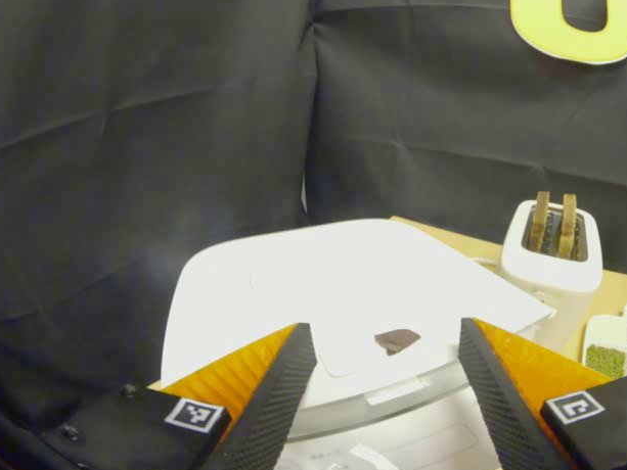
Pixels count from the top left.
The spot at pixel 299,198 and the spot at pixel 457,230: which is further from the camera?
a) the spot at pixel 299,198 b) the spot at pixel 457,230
a
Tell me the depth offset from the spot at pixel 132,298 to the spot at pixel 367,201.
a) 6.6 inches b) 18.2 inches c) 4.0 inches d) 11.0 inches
a
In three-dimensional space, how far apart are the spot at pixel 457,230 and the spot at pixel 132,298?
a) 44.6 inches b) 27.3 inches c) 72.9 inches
b
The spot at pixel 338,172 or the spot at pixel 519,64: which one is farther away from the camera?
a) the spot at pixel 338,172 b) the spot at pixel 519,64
a
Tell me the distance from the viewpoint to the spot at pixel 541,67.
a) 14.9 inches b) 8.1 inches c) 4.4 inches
a
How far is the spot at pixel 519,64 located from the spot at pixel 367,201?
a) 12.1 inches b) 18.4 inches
b
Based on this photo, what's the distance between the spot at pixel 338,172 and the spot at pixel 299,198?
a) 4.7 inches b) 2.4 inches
a
